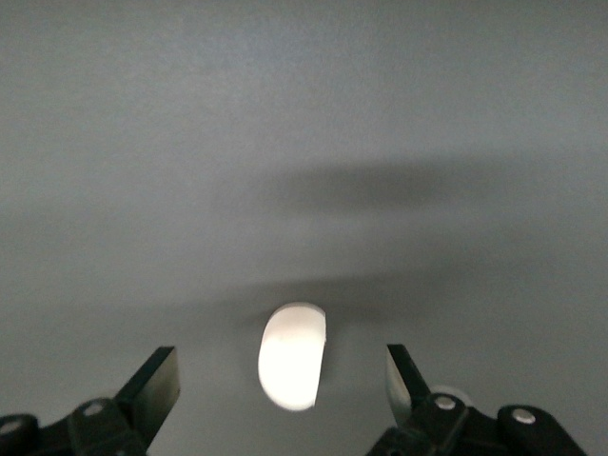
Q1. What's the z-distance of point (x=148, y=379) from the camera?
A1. 125 mm

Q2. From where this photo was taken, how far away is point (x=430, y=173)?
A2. 236 mm

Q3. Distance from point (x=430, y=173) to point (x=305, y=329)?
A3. 129 mm

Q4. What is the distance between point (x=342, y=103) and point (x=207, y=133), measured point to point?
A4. 86 mm

